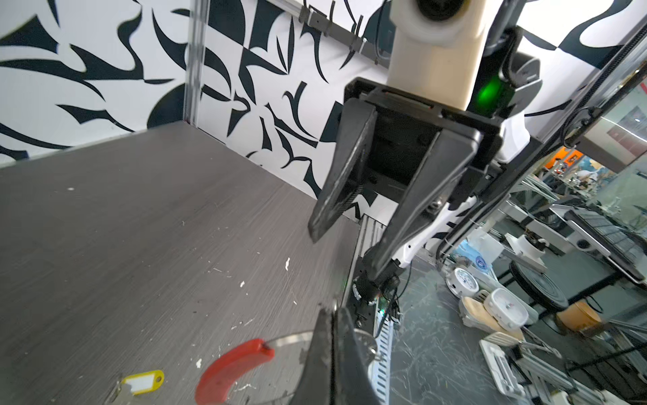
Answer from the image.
hey which is further back, the point at (348, 156) or the point at (166, 40)
(A) the point at (348, 156) (B) the point at (166, 40)
-> B
Distance to the point at (227, 177) exceeds distance to the point at (343, 392) by how much?
(A) 13.7 inches (B) 24.4 inches (C) 7.6 inches
-> B
Given the point at (89, 32) and the point at (114, 102), return the one farther from the camera.
(A) the point at (114, 102) (B) the point at (89, 32)
-> A
Estimate depth: the point at (478, 158).
(A) 3.0 inches (B) 9.8 inches (C) 5.5 inches
-> C
How far from the point at (343, 392) is the point at (166, 40)?
(A) 3.7 inches (B) 7.8 inches (C) 34.9 inches (D) 16.5 inches
-> C
